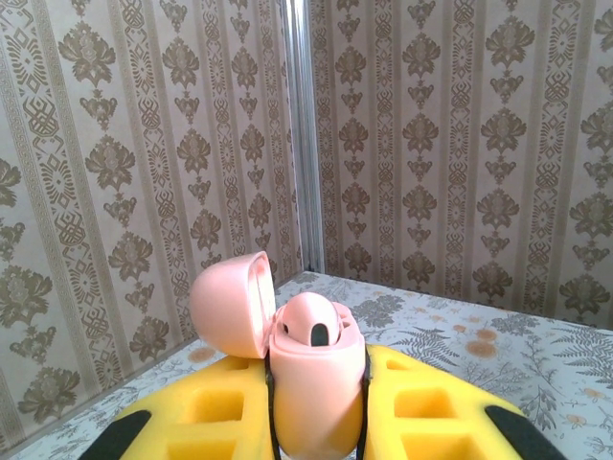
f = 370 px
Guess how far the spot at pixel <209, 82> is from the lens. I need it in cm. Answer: 62.5
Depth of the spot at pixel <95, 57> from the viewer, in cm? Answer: 47.3
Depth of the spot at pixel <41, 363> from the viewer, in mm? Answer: 458
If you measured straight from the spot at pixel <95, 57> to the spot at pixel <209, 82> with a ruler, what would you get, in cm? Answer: 18.7
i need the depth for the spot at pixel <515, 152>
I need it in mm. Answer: 618
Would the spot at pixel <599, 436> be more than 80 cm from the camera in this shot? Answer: No.
